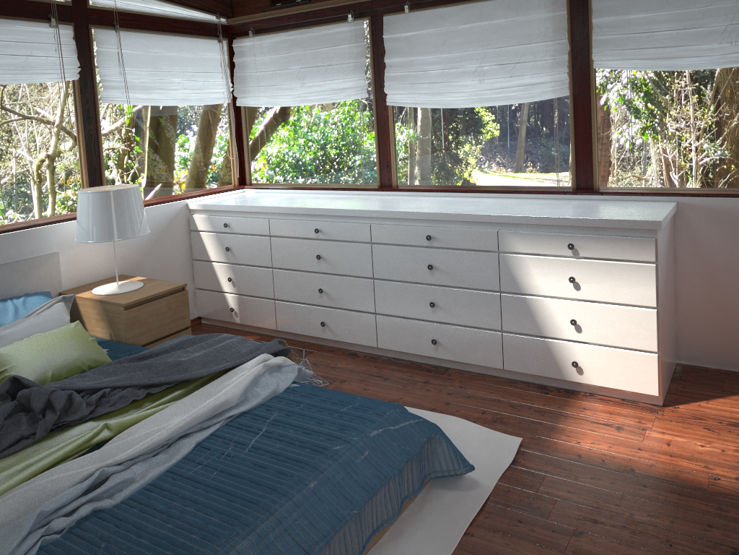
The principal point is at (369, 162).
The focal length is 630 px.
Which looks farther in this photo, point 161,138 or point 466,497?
point 161,138

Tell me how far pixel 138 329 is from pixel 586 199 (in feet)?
8.43

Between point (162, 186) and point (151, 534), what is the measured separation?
117 inches

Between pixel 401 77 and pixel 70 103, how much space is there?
209 centimetres

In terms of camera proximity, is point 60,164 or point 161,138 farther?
point 161,138

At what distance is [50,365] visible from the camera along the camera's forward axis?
2.75m

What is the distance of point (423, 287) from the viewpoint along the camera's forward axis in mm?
3520

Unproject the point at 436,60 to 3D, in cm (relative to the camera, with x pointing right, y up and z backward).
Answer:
(43, 66, -405)

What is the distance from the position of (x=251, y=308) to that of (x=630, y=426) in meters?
2.45

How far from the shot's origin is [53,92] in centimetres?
381

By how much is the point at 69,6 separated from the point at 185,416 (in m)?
2.76

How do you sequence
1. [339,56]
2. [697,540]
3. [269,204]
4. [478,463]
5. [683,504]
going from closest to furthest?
1. [697,540]
2. [683,504]
3. [478,463]
4. [269,204]
5. [339,56]

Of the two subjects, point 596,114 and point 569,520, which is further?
point 596,114

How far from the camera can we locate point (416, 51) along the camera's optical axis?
412 cm

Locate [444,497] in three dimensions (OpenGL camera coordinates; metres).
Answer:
(0.27, -1.23, -2.32)

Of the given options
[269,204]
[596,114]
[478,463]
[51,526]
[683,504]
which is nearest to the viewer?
[51,526]

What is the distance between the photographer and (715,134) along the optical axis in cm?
332

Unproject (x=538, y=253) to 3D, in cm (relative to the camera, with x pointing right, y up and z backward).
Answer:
(85, -45, -315)

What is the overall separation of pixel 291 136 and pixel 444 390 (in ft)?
7.63

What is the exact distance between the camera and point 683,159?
3410 millimetres

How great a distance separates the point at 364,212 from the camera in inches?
145

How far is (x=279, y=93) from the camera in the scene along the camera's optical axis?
186 inches

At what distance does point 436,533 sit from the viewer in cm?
213
